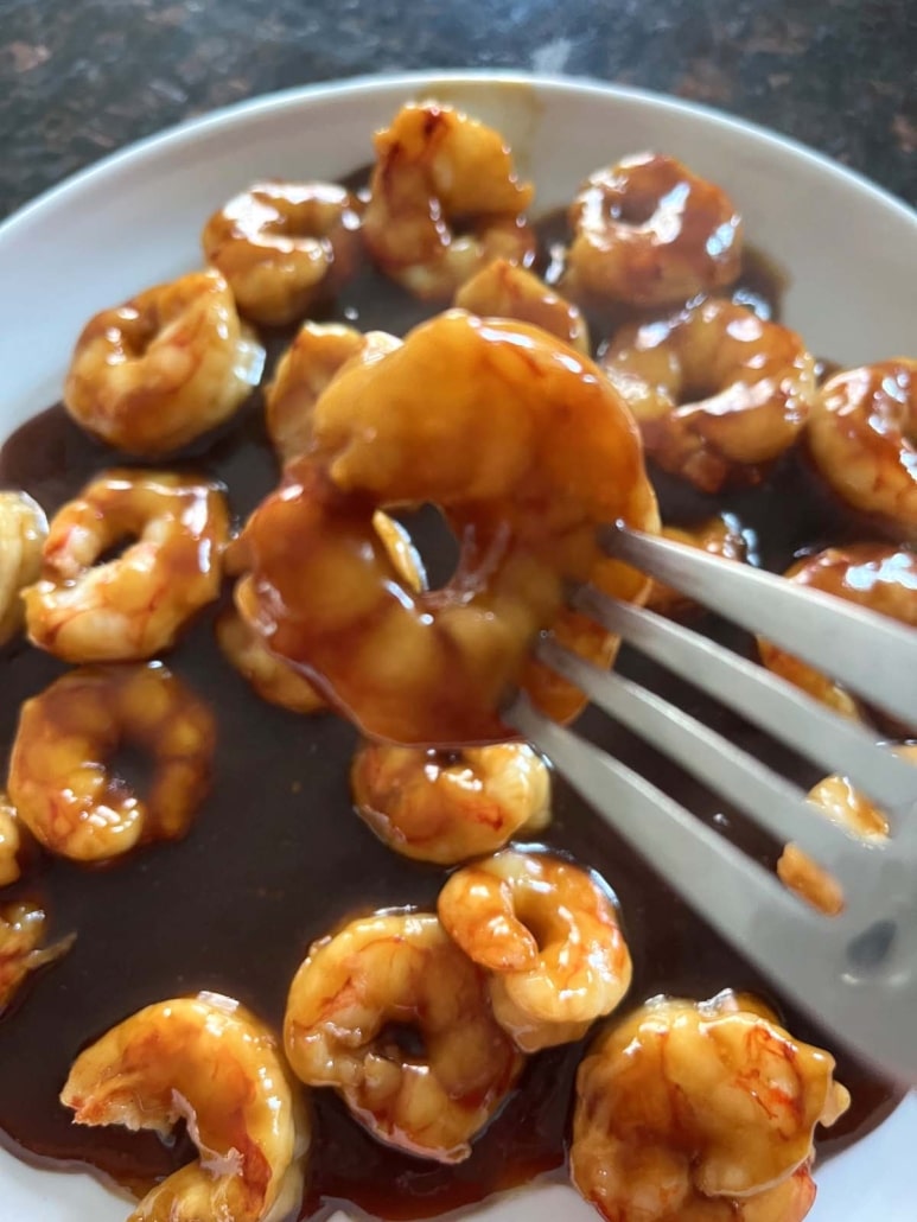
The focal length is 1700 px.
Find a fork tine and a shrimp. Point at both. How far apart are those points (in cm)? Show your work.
Fork tine: at (712, 762), depth ≈ 17.3 cm
Shrimp: at (492, 497), depth ≈ 18.3 cm
Difference in the image plane ≈ 3.5 cm
Depth difference = 18.3 - 17.3 = 1.0 cm
Distance = √(difference in the image plane² + depth difference²) = √(3.5² + 1.0²) = 3.6 cm
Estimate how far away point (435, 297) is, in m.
0.264
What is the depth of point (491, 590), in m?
0.186
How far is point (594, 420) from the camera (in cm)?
18.2
